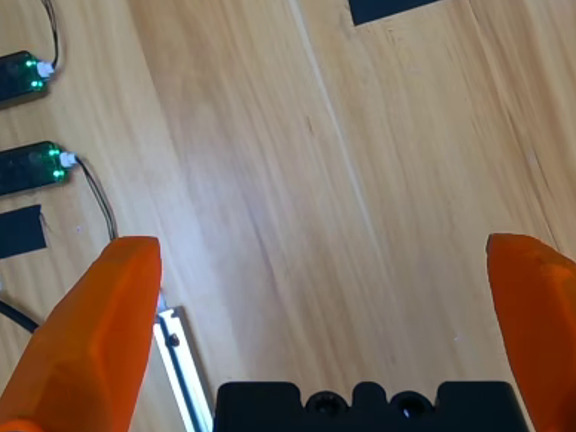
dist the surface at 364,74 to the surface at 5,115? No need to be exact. 8 inches
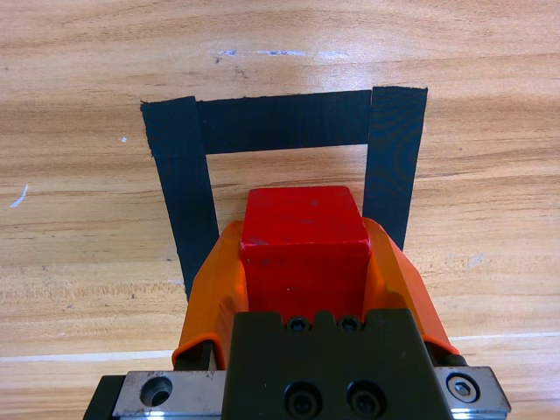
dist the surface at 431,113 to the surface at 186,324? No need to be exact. 4 inches
